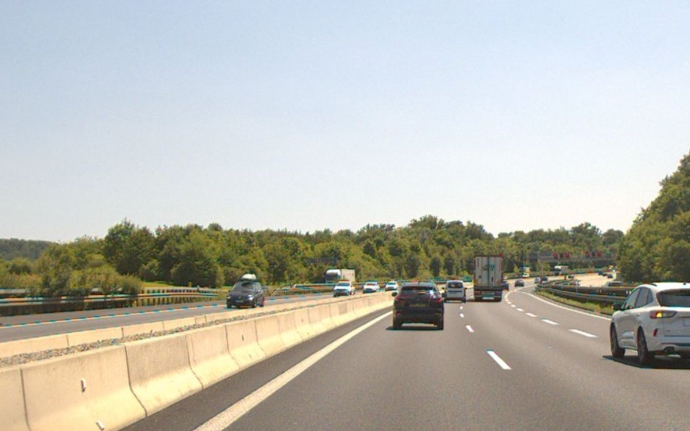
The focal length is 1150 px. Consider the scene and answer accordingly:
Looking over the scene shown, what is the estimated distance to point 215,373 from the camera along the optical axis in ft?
58.5

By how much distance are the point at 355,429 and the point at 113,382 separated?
8.73 feet

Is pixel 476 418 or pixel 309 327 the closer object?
pixel 476 418

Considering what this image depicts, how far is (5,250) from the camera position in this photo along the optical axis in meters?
31.7

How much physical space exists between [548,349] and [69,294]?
38.6 metres

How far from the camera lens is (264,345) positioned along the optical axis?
2398 cm

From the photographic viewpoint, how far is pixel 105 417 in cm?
1172

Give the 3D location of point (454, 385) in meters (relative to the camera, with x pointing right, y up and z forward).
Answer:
(1.71, -2.52, 17.73)

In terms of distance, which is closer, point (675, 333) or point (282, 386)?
point (282, 386)

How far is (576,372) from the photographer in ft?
66.3

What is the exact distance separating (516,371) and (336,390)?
16.1ft

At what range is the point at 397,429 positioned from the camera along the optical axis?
12181 millimetres

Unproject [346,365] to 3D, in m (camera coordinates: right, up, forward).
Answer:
(0.02, -2.71, 21.79)

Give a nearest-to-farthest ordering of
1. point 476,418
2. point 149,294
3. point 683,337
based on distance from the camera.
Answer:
point 476,418 < point 683,337 < point 149,294

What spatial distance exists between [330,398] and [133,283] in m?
58.1

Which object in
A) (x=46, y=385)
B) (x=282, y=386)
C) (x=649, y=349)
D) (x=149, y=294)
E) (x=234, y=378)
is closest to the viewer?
(x=46, y=385)

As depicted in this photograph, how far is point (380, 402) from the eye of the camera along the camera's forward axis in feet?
49.1

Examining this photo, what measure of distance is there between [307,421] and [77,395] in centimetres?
283

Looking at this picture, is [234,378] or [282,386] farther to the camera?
[234,378]

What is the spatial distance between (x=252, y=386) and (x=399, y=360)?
6.50 metres

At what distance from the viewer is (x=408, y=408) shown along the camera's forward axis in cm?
1437

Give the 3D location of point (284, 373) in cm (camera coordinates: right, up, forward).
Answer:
(-103, -259, 1971)

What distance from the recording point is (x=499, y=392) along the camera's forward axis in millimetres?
16325
